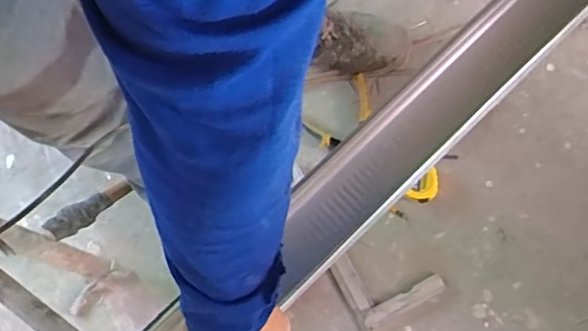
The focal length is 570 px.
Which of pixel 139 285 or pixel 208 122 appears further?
pixel 139 285

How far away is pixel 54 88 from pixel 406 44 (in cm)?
67.1

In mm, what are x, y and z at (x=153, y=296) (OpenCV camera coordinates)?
(-264, 245, 1084)

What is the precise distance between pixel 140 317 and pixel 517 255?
69.0cm

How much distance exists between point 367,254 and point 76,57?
24.60 inches

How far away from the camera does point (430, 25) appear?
1126 millimetres

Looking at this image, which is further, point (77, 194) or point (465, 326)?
point (77, 194)

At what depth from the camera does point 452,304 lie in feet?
3.239

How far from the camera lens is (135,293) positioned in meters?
1.078

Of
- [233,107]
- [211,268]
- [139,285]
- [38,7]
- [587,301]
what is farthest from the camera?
[139,285]

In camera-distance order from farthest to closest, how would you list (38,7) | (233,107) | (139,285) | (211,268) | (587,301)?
(139,285) → (587,301) → (38,7) → (211,268) → (233,107)

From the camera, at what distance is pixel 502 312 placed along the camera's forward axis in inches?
38.44

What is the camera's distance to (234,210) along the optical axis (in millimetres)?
303

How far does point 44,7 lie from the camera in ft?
1.747

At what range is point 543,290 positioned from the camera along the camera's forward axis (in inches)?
38.54

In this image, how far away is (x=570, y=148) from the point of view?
102.8cm

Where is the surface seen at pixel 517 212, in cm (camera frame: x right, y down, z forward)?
(40.0, 8.3, 101.4)

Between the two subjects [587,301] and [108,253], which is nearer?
[587,301]

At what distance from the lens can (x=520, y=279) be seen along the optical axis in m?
0.986

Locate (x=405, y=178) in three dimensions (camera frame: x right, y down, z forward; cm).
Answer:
(10.9, 1.3, 55.8)

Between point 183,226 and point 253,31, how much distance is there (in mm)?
150

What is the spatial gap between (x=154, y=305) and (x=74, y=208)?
0.245 m

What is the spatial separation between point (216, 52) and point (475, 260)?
876 millimetres
